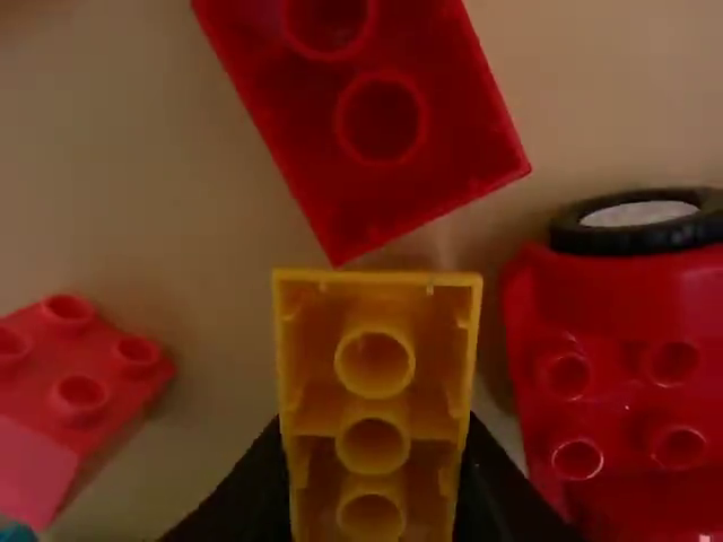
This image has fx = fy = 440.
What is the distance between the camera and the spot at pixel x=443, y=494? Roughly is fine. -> 8 cm
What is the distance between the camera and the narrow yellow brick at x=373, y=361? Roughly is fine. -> 7 cm
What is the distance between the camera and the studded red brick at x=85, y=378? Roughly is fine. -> 8 cm
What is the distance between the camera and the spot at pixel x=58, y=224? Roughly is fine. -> 9 cm
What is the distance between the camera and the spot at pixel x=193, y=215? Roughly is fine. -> 9 cm
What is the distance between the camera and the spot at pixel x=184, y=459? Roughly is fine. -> 11 cm
